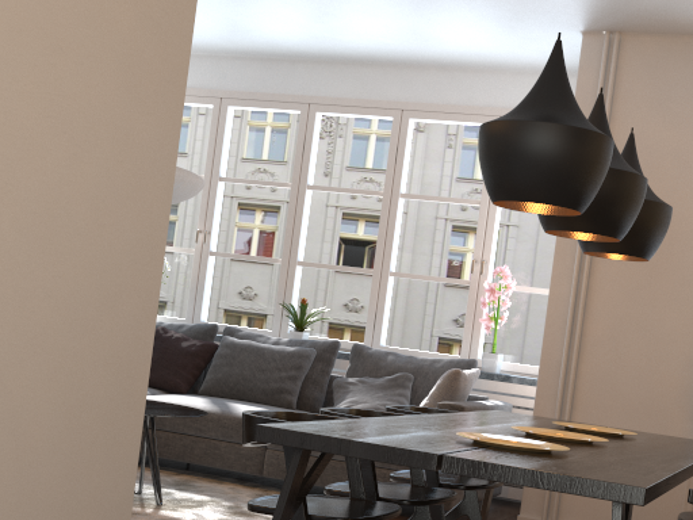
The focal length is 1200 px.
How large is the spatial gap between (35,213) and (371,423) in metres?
2.52

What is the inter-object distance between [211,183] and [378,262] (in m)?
1.40

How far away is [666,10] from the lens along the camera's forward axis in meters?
6.11

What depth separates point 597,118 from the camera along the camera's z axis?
427 centimetres

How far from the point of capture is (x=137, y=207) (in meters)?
1.65

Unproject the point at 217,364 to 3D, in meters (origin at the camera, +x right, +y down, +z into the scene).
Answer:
(-0.81, 0.66, 7.54)

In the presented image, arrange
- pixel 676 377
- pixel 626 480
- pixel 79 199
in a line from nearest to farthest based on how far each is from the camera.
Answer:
pixel 79 199
pixel 626 480
pixel 676 377

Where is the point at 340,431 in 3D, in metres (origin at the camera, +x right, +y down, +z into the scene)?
(-0.02, 0.49, 3.43)

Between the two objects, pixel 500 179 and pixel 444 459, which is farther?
pixel 500 179

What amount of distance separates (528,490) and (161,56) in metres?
5.31

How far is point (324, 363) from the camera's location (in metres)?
7.50

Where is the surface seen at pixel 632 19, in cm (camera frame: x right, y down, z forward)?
(152, -127, 636)

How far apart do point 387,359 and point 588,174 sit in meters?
3.97

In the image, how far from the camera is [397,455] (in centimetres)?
315

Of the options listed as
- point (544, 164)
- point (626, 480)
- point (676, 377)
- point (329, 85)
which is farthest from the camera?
point (329, 85)

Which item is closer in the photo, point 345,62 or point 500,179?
point 500,179

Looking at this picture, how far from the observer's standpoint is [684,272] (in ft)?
20.9

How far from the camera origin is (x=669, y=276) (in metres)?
6.41

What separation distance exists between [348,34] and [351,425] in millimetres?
4388

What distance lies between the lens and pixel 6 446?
56.9 inches

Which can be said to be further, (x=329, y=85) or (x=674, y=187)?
(x=329, y=85)

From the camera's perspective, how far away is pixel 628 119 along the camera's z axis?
6.59 meters

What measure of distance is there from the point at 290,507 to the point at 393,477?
157 centimetres
